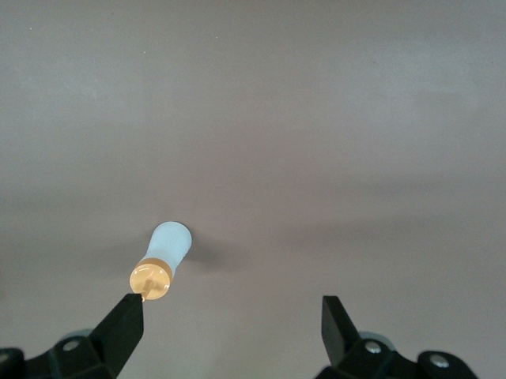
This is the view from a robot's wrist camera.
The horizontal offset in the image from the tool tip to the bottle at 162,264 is 11.2 cm to the left.
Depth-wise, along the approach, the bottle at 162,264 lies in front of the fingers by 24.4 cm.
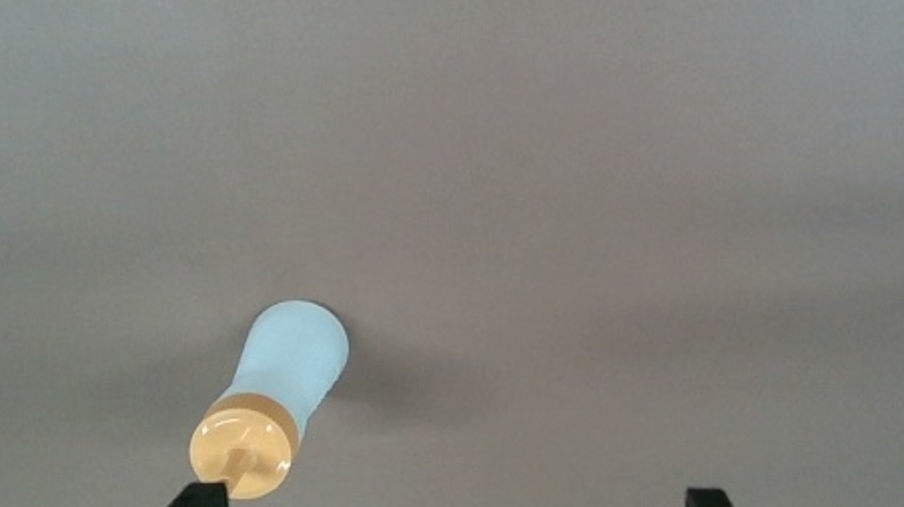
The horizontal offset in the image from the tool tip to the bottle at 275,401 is 11.7 cm to the left.
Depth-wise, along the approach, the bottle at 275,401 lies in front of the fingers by 25.3 cm.
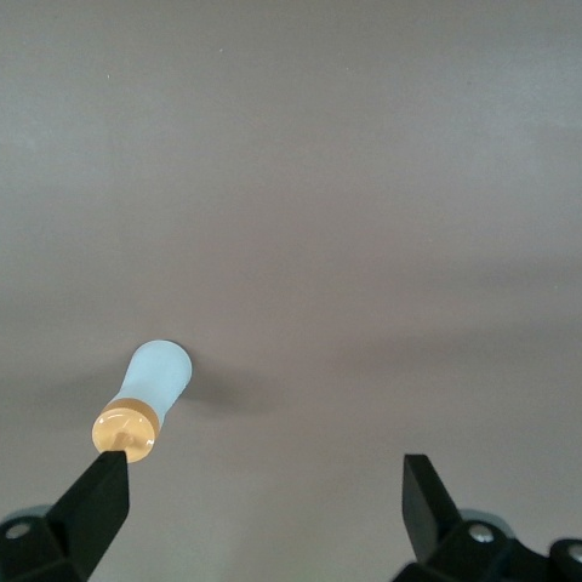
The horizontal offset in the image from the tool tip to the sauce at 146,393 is 12.8 cm to the left.
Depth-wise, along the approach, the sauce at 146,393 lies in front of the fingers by 26.2 cm.
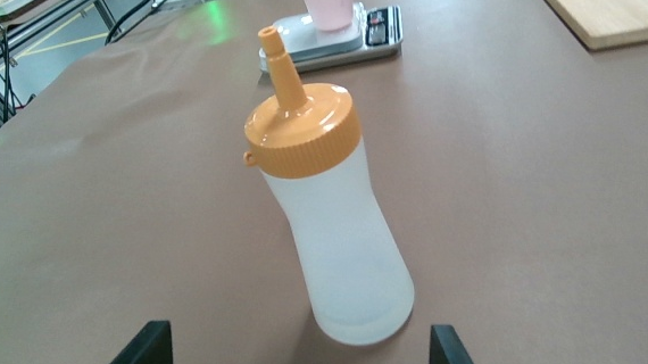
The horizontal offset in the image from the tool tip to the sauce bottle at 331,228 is 1.0 cm to the right.
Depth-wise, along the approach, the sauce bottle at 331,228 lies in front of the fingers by 5.6 cm.
